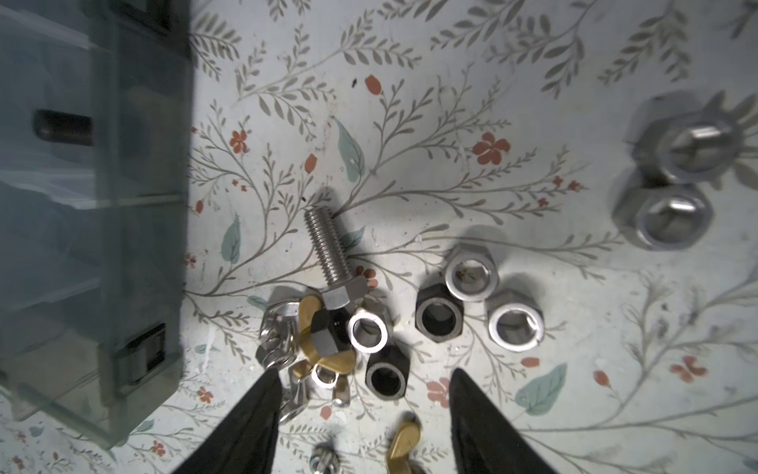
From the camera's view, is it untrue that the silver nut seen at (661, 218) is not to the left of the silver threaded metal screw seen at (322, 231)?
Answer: No.
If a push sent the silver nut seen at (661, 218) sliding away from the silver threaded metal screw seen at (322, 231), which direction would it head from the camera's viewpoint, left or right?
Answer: Right.
